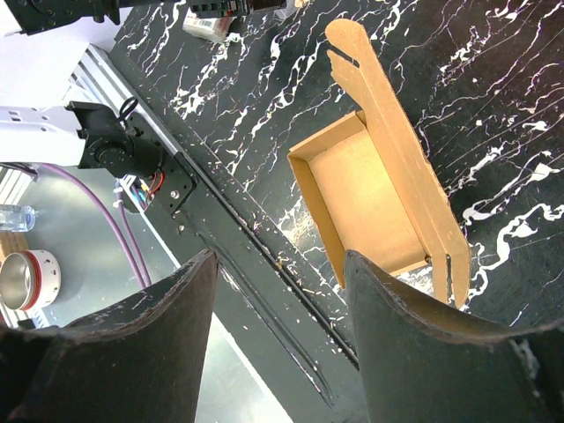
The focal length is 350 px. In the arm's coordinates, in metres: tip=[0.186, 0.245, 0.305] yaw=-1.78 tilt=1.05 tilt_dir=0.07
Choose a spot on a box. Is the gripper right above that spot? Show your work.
Box: pixel (374, 197)
Going straight down, the gripper lands at: (394, 256)
Error right in the image: about -0.018 m
Error up in the image: about 0.072 m
Image right, in the arm's axes = (cos(yaw), sin(yaw)) = (cos(-1.78), sin(-1.78)) = (-0.208, -0.978)
Image up, in the arm's axes = (-sin(yaw), cos(yaw)) = (0.978, -0.208)
Move = error right * image right + error up * image up = -0.018 * (-0.208, -0.978) + 0.072 * (0.978, -0.208) = (0.074, 0.003) m
New position = tip + move = (0.186, 0.245) + (0.074, 0.003) = (0.260, 0.248) m
Distance to move = sqrt(0.074^2 + 0.003^2) = 0.074 m
Lined up (within 0.02 m)? 0.074 >= 0.02, so no
